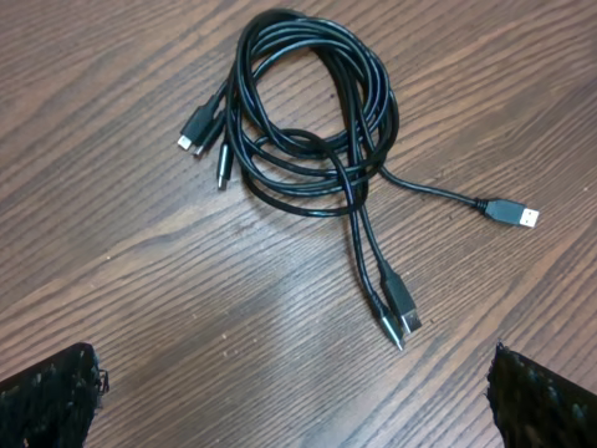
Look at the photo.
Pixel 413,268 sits 278 millimetres from the camera.
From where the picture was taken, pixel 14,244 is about 248 millimetres away.
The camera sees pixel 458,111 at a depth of 301 millimetres.
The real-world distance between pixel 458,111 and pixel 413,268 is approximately 123 millimetres.
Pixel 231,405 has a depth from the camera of 250 millimetres.
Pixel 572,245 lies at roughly 296 millimetres from the camera.
